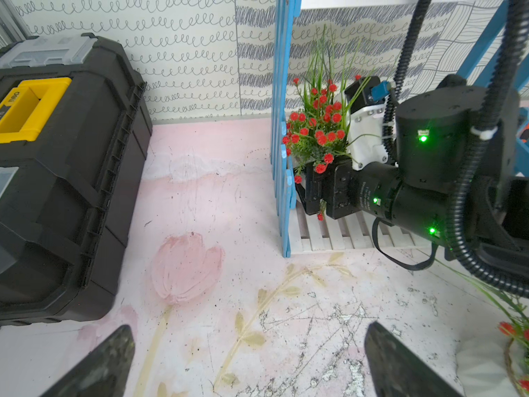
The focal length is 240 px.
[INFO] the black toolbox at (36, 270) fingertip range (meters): 0.223
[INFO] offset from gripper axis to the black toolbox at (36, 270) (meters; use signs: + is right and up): -0.191, -0.055
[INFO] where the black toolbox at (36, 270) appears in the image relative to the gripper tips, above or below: above
